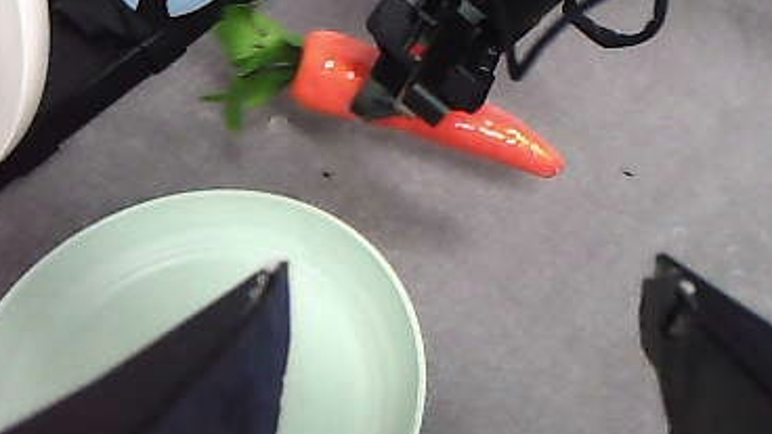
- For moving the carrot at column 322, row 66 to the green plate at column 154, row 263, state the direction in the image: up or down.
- Down.
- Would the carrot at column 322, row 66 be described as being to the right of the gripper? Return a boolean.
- False
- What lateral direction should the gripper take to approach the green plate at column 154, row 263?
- Left.
